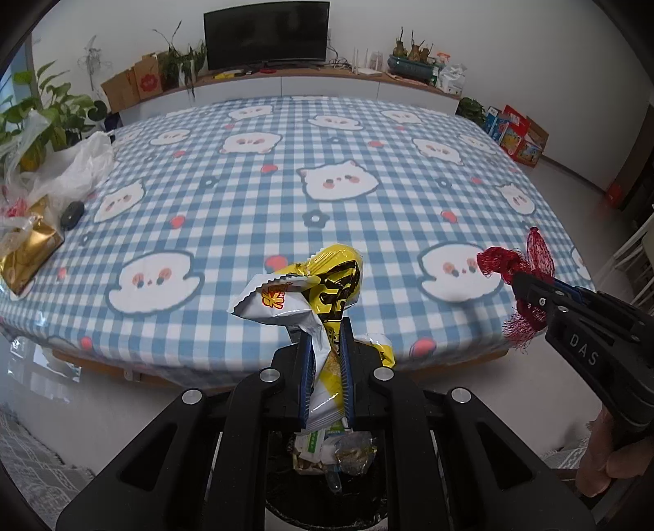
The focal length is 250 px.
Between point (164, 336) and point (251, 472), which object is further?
point (164, 336)

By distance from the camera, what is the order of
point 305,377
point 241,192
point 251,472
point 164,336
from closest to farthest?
point 251,472 → point 305,377 → point 164,336 → point 241,192

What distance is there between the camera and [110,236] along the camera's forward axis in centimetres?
24.7

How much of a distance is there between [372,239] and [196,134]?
0.404 meters

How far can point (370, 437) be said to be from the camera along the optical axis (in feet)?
1.413

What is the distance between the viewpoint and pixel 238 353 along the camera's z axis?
189 millimetres

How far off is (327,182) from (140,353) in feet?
0.962

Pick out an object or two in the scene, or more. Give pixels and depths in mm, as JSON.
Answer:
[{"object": "yellow snack wrappers", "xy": [327, 282], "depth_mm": 119}]

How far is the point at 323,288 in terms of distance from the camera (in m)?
0.118

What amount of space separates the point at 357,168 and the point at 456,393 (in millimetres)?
331

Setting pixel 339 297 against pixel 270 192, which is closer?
pixel 339 297

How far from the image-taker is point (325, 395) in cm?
10.2

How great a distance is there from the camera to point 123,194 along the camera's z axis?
29.5 centimetres

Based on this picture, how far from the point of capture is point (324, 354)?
0.107 m

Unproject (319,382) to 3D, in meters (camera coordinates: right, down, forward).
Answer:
(-0.002, 0.051, 0.105)

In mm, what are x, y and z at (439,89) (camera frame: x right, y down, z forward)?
(746, -1161, 1203)

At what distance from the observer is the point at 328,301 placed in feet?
0.387

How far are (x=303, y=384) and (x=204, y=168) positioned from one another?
14.16 inches
